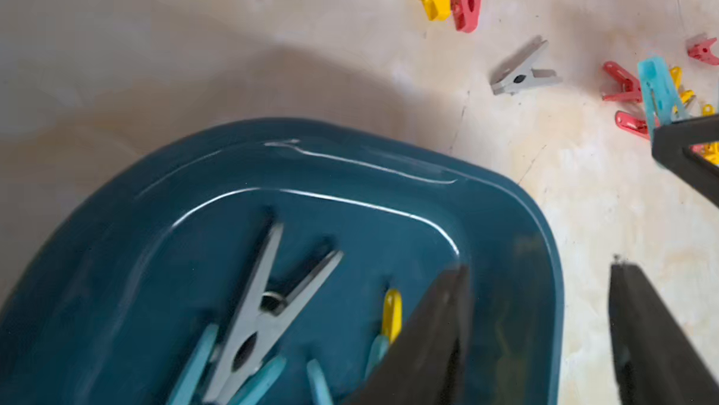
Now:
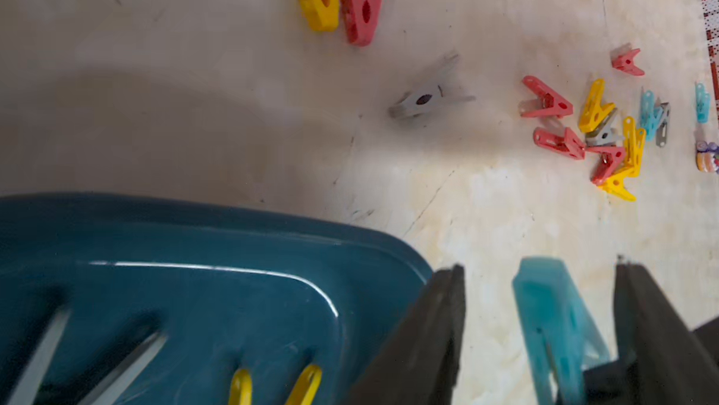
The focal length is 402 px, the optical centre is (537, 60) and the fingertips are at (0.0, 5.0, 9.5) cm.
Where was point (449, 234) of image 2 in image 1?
[544, 201]
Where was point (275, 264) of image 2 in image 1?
[413, 207]
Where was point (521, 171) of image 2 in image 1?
[605, 150]
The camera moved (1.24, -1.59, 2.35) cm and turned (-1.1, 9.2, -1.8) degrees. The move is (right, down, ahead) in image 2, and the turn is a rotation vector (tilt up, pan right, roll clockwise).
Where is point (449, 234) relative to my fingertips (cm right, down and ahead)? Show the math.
In image 1: (544, 201)
Lens distortion: small
Corrected for the turn = (544, 201) rotated by (1.1, -9.2, 1.8) degrees = (475, 193)
Shift in y = 193 − 234 = -41 px
Pixels from centre = 193 − 60 = 133 px
Depth = (focal length × move down − pixels from centre × move ahead) / shift = (402 × (-1.59) − 133 × 2.35) / (-41) = (-639.18 − 312.55) / (-41) = -951.73 / (-41) = 23.2 cm
Right of the camera ≈ -5.1 cm
Down from the camera ≈ 9.4 cm
From the fingertips = (right, down, depth) − fingertips = (-5.1, 9.4, 23.2) − (0.0, 5.0, 9.5) = (-5.1, 4.4, 13.7) cm
Between the fingers? no
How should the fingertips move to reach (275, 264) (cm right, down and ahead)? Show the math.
In image 1: (413, 207)
Lens distortion: small
Corrected for the turn = (413, 207) rotated by (1.1, -9.2, 1.8) degrees = (334, 203)
Shift in y = 203 − 264 = -61 px
Pixels from centre = 203 − 60 = 143 px
Depth = (focal length × move down − pixels from centre × move ahead) / shift = (402 × (-1.59) − 143 × 2.35) / (-61) = (-639.18 − 336.05) / (-61) = -975.23 / (-61) = 16.0 cm
Right of the camera ≈ -10.5 cm
Down from the camera ≈ 7.7 cm
From the fingertips = (right, down, depth) − fingertips = (-10.5, 7.7, 16.0) − (0.0, 5.0, 9.5) = (-10.5, 2.7, 6.5) cm
Between the fingers? no
